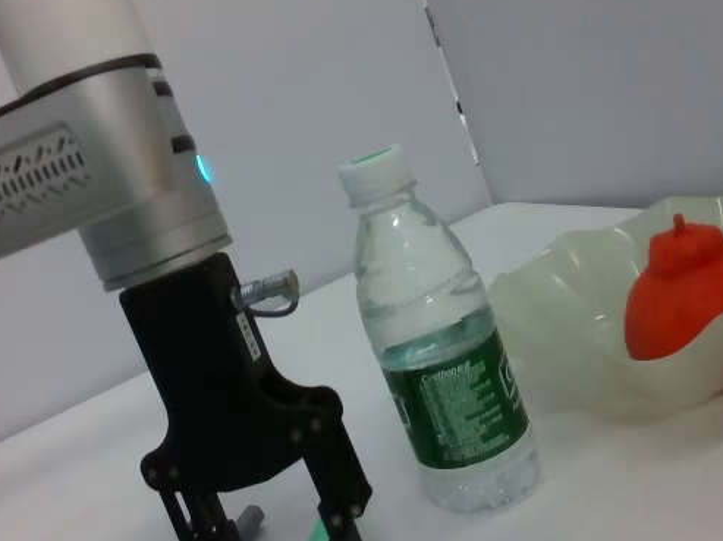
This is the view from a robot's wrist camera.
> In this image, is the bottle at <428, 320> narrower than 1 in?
No.
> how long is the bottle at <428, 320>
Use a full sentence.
The object referred to as the bottle at <428, 320> is roughly 6.9 in long.
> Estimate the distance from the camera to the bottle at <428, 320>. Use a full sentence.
Looking through the camera, the bottle at <428, 320> is about 15.5 in away.
